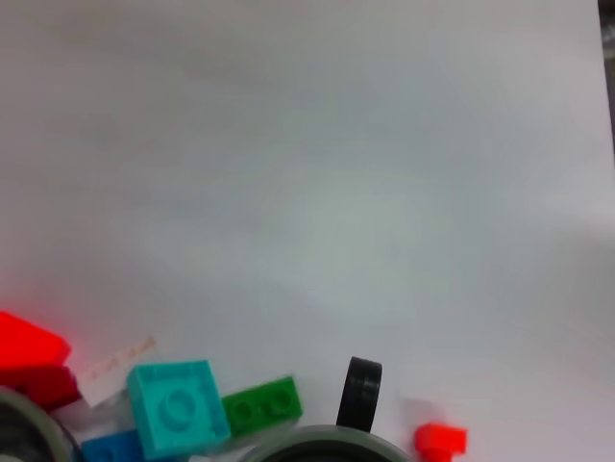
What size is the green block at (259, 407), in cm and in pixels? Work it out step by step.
Actual size: about 2.9 cm
Edges: (227, 418), (298, 395)
Size in the image = sqrt((298 - 227)^2 + (418 - 395)^2) = 75 px
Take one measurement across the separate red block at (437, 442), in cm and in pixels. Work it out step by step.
Actual size: about 2.0 cm
Edges: (414, 442), (466, 442)
Size in the image = 466 - 414 = 52 px
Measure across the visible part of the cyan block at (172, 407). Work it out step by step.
Actual size: about 3.2 cm
Edges: (134, 417), (219, 396)
Size in the image = sqrt((219 - 134)^2 + (417 - 396)^2) = 88 px
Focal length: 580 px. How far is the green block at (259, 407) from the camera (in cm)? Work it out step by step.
Distance from the camera = focal length * actual size / size in the image = 580 * 2.9 / 75 = 22.4 cm
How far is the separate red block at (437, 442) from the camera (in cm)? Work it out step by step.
Distance from the camera = focal length * actual size / size in the image = 580 * 2.0 / 52 = 22.3 cm
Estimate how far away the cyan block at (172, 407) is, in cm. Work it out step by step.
Distance from the camera = focal length * actual size / size in the image = 580 * 3.2 / 88 = 21.1 cm
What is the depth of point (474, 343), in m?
0.263
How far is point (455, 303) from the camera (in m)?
0.270
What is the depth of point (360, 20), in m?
0.332
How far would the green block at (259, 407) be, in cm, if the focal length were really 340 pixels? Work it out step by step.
Distance from the camera = focal length * actual size / size in the image = 340 * 2.9 / 75 = 13.1 cm
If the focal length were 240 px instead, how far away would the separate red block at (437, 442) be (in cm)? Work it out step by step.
Distance from the camera = focal length * actual size / size in the image = 240 * 2.0 / 52 = 9.2 cm
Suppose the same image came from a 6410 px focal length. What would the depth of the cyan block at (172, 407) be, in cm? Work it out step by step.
Distance from the camera = focal length * actual size / size in the image = 6410 * 3.2 / 88 = 233.1 cm
